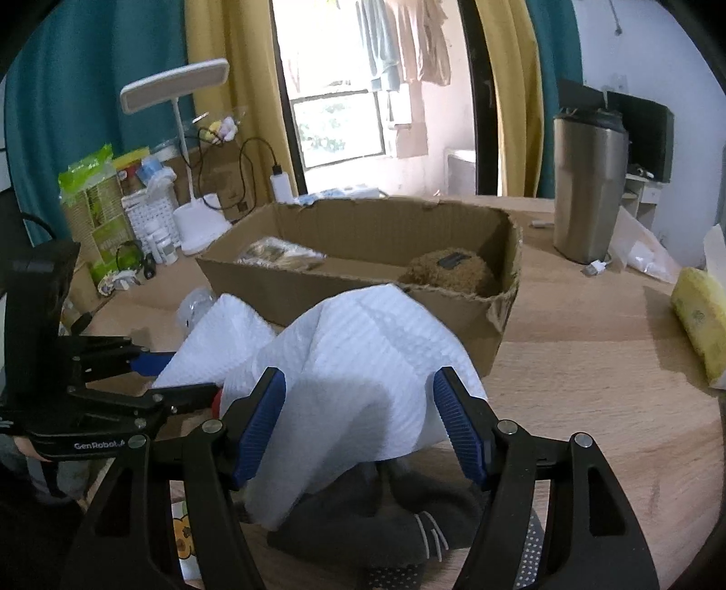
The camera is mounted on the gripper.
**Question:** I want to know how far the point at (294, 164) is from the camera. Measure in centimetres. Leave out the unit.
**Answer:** 74.3

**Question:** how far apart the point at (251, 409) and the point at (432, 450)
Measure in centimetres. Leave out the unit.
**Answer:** 10.1

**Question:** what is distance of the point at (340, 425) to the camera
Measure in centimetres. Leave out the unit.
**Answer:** 10.5

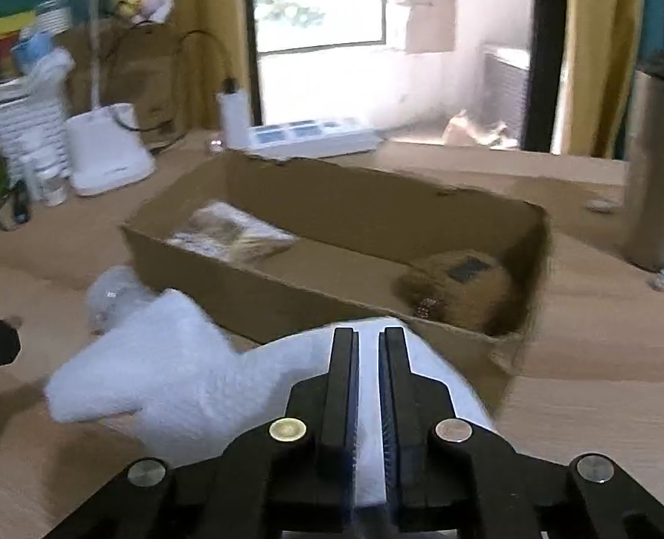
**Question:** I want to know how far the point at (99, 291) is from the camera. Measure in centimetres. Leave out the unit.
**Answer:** 28.2

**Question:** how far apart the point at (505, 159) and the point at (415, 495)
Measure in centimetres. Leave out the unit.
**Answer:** 48.6

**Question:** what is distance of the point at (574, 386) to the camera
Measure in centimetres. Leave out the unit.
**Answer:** 23.4

